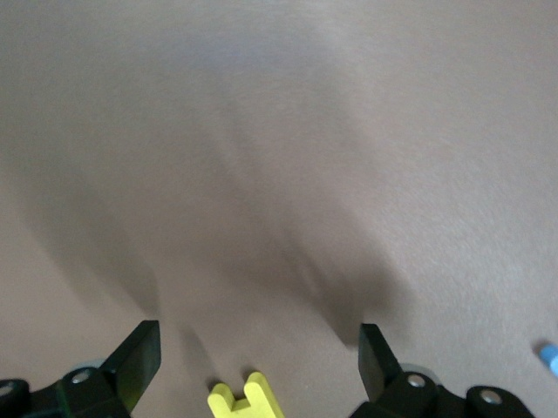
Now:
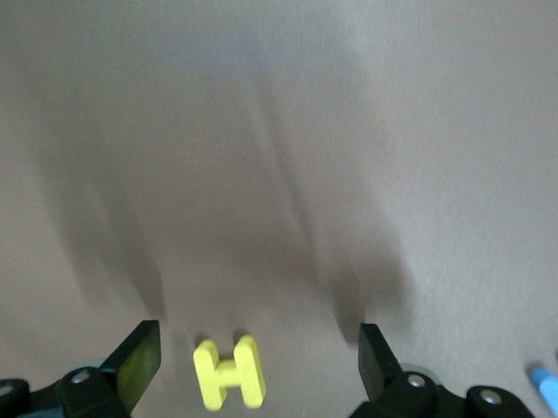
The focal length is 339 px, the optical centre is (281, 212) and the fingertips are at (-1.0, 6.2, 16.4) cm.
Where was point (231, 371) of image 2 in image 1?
[246, 409]
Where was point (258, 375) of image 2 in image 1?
[273, 409]
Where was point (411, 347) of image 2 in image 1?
[412, 349]
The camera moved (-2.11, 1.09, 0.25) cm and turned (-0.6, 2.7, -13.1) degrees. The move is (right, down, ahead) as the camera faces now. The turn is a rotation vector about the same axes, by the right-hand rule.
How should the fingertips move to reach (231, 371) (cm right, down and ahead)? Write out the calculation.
Same point in image 1: (246, 409)
Lens distortion: small
With the camera's turn undone = (246, 409) rotated by (0.6, -2.7, 13.1) degrees = (187, 391)
Parallax in x = 187 − 231 = -44 px
Pixels from centre = 187 − 281 = -94 px
Depth = (focal length × move right − pixels from centre × move ahead) / parallax = (339 × (-2.11) − (-94) × 0.25) / (-44) = (-715.29 − (-23.5)) / (-44) = -691.79 / (-44) = 15.7 cm
Right of the camera = (x − centre x) × depth / focal length = (231 − 281) × 15.7 / 339 = -2.3 cm
Down from the camera = (y − centre y) × depth / focal length = (371 − 212) × 15.7 / 339 = 7.4 cm
Offset = (right, down, depth) − fingertips = (-2.3, 7.4, 15.7) − (-1.0, 6.2, 16.4) = (-1.3, 1.2, -0.7) cm
Would closing now pinch that exact spot? maybe
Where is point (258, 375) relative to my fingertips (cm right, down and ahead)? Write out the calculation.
Same point in image 1: (273, 409)
Lens distortion: small
With the camera's turn undone = (273, 409) rotated by (0.6, -2.7, 13.1) degrees = (213, 397)
Parallax in x = 213 − 258 = -45 px
Pixels from centre = 213 − 281 = -68 px
Depth = (focal length × move right − pixels from centre × move ahead) / parallax = (339 × (-2.11) − (-68) × 0.25) / (-45) = (-715.29 − (-17)) / (-45) = -698.29 / (-45) = 15.5 cm
Right of the camera = (x − centre x) × depth / focal length = (258 − 281) × 15.5 / 339 = -1.1 cm
Down from the camera = (y − centre y) × depth / focal length = (375 − 212) × 15.5 / 339 = 7.5 cm
Offset = (right, down, depth) − fingertips = (-1.1, 7.5, 15.5) − (-1.0, 6.2, 16.4) = (-0.1, 1.3, -0.9) cm
Would closing now pinch that exact spot? maybe
